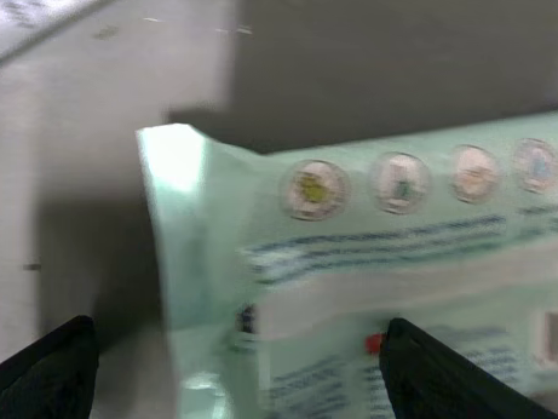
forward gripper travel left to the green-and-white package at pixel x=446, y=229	1.7cm
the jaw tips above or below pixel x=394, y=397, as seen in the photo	above
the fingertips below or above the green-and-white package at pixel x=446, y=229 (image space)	below
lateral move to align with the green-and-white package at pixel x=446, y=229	right by 5.4cm
